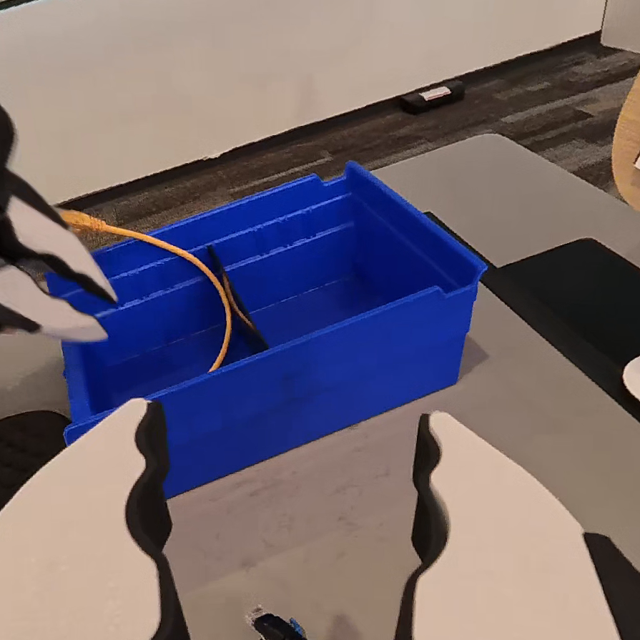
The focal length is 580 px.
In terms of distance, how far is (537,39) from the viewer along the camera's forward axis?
10.940ft

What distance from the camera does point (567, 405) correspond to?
0.416 metres

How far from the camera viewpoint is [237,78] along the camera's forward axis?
9.443 ft

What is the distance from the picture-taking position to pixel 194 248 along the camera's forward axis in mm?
525

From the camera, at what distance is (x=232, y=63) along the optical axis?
284.6 centimetres

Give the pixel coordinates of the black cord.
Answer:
[280,636]

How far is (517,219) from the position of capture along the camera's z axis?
2.085 feet

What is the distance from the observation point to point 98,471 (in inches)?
3.78

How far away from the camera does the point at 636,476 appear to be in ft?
1.174
